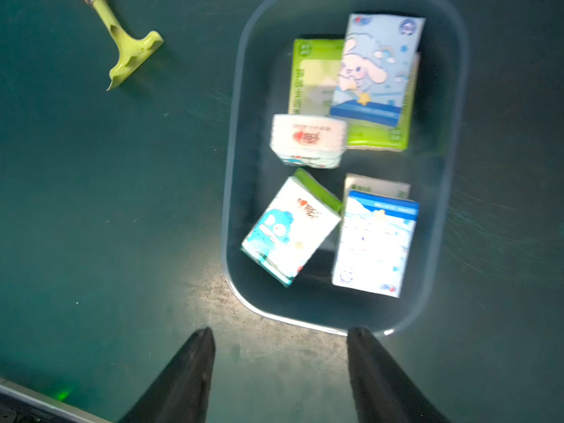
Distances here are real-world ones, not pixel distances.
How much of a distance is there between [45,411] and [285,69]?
508 mm

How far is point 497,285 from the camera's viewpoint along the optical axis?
248 millimetres

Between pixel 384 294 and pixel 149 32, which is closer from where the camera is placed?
pixel 384 294

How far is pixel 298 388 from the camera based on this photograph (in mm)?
287

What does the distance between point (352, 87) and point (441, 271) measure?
0.183 meters

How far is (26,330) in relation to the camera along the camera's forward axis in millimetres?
334

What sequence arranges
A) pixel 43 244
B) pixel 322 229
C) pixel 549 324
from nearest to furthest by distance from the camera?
1. pixel 322 229
2. pixel 549 324
3. pixel 43 244

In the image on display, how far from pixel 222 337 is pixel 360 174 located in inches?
8.88

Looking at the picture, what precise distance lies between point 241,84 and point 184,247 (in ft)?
0.583

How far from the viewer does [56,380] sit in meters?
0.335

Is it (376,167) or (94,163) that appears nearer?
(376,167)

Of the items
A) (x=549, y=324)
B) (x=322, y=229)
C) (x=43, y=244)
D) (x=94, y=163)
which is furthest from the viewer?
(x=43, y=244)

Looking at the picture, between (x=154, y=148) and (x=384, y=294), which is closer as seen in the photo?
(x=384, y=294)

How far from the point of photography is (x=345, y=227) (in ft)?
0.697

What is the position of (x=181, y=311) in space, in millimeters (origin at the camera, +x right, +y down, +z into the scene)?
(-117, 108, 297)

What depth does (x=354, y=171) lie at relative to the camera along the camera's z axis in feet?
0.835

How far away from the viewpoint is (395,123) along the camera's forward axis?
19.8 cm

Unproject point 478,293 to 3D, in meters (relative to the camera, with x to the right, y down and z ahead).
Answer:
(0.187, 0.073, 0.251)

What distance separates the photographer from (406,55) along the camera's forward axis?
190 millimetres

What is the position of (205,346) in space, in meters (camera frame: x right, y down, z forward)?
(-0.026, 0.042, 0.087)

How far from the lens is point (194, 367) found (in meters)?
0.077

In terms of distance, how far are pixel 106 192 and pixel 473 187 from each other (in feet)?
1.281

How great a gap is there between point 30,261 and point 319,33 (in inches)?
16.85
